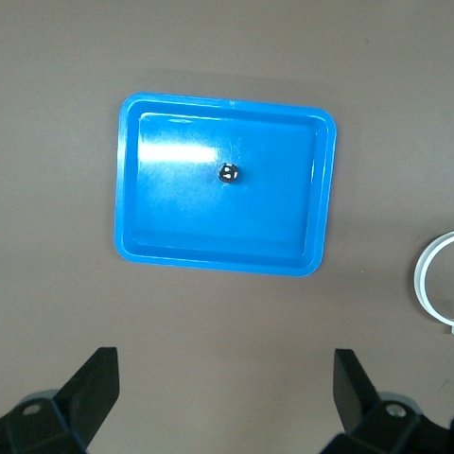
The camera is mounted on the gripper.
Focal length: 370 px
The blue tray width? Answer: About 33.3 centimeters
How much distance separates the camera from the blue tray? Answer: About 60.0 centimeters
